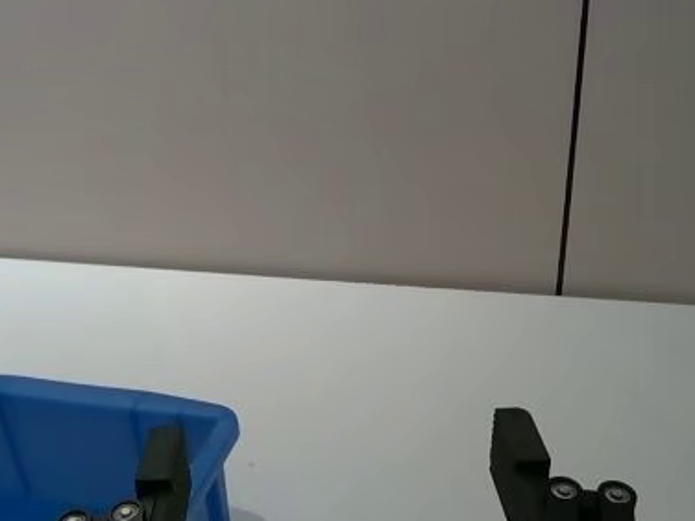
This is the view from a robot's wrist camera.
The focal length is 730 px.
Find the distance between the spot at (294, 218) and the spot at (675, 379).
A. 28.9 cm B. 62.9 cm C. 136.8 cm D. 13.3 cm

A

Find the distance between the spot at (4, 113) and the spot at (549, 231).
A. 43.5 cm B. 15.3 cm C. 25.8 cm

A

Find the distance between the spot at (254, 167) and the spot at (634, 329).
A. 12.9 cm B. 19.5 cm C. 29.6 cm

C

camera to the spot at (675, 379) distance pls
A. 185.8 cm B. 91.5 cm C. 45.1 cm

C

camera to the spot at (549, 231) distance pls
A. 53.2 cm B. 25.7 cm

A

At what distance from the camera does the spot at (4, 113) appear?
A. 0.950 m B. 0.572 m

B

